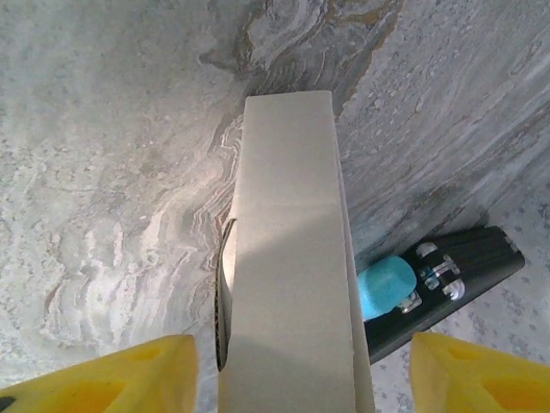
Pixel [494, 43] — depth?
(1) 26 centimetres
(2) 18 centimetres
(2)

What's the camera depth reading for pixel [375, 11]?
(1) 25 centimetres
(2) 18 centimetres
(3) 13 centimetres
(3)

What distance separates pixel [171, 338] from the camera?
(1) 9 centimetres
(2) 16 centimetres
(1)

